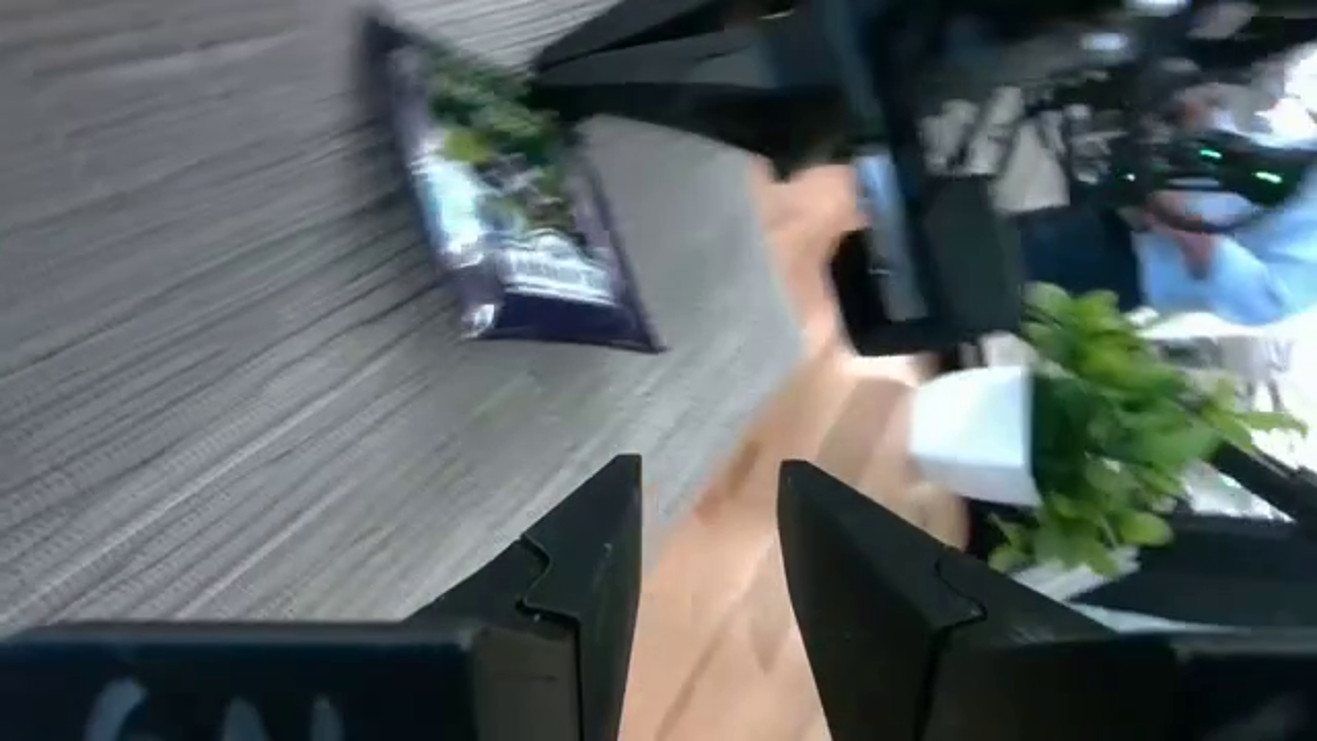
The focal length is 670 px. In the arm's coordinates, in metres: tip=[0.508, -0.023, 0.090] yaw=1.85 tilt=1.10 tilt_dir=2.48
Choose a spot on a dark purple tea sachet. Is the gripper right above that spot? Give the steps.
Dark purple tea sachet: pixel (501, 175)
Where the gripper would land: (428, 498)
Offset right in the picture ~ -0.004 m
Offset up in the picture ~ 0.070 m
Picture right, in the arm's axes = (cos(yaw), sin(yaw)) = (cos(1.85), sin(1.85)) = (-0.276, 0.961)
Picture up, in the arm's axes = (-sin(yaw), cos(yaw)) = (-0.961, -0.276)
Move = offset right * picture right + offset up * picture up = -0.004 * (-0.276, 0.961) + 0.070 * (-0.961, -0.276) = (-0.066, -0.023) m
Goal = tip + move = (0.508, -0.023) + (-0.066, -0.023) = (0.442, -0.046) m
Length of the move = sqrt((-0.066)**2 + (-0.023)**2) = 0.070 m
Lined up (within 0.02 m)? 0.070 >= 0.02, so no
